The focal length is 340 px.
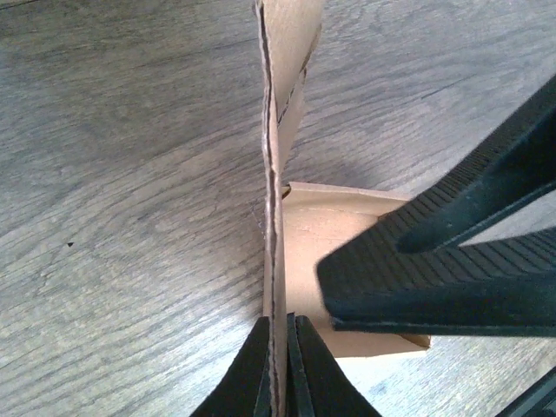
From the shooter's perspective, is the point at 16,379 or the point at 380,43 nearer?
the point at 16,379

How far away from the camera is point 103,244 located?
240 mm

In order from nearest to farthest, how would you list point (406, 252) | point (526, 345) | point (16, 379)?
point (406, 252)
point (16, 379)
point (526, 345)

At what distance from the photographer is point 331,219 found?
278mm

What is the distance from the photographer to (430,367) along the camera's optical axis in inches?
11.87

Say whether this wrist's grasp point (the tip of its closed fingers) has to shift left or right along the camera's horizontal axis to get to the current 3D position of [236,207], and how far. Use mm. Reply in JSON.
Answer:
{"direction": "left", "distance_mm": 36}

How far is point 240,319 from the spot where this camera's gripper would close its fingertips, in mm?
176

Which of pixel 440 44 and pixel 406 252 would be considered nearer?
pixel 406 252

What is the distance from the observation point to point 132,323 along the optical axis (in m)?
0.24

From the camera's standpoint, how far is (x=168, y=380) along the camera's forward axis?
0.799 ft

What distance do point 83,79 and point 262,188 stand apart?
6.07 inches

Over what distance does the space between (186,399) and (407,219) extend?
24.5cm

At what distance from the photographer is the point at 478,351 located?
1.038 ft

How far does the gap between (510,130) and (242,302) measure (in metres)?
0.23

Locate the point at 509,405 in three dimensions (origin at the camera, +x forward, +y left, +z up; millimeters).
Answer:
(321, -217, -185)

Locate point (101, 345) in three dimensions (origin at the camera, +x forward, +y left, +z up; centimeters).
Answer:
(23.4, 12.5, -9.3)

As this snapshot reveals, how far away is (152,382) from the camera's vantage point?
0.24 meters

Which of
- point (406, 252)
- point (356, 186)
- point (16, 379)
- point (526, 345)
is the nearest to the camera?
point (406, 252)

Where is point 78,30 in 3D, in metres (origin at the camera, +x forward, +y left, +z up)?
(0.248, 0.150, 0.133)

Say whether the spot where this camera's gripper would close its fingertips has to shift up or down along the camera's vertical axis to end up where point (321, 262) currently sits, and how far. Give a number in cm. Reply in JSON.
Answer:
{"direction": "up", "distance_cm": 2.5}

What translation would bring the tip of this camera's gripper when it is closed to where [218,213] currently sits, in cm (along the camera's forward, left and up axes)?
(16.9, 4.9, 3.3)

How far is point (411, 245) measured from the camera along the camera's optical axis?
61 mm

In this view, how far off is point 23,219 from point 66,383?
0.12 meters

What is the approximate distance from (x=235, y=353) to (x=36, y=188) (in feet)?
0.60

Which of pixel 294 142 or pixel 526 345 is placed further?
pixel 526 345

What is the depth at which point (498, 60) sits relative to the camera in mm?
354

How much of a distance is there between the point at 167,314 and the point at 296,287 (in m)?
0.10
